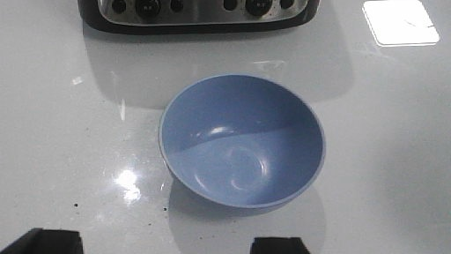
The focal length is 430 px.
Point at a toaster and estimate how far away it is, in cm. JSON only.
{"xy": [119, 2], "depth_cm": 44.6}
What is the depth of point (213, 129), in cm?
40.7
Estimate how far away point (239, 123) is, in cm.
40.8
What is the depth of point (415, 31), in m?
0.496
